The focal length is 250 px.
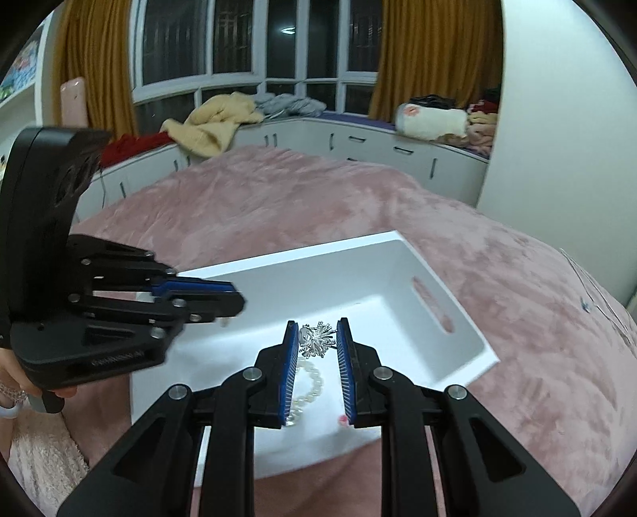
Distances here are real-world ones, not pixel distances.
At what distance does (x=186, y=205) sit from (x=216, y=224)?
0.573 feet

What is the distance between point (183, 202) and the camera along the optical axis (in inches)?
22.93

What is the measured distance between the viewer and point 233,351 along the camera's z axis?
10.20 inches

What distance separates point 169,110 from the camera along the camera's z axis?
1420 mm

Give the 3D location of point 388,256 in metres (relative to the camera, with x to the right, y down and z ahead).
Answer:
(0.082, -0.010, 0.281)

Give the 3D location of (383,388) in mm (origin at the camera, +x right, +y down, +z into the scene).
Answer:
(22, 42, 74)

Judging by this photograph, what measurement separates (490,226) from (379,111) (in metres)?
1.740

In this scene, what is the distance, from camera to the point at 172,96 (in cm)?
136.5

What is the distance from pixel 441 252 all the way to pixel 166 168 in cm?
142.7

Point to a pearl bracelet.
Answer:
(308, 381)

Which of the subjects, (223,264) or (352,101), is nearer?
(223,264)

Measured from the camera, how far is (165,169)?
113.1 centimetres

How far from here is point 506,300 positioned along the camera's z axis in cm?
32.9

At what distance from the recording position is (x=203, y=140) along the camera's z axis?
1.200m

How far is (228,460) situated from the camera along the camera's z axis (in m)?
0.043

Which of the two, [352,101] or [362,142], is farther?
[352,101]

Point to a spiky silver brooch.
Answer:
(316, 338)

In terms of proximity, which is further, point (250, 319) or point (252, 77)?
point (252, 77)

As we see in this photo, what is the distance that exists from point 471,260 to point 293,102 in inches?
73.18
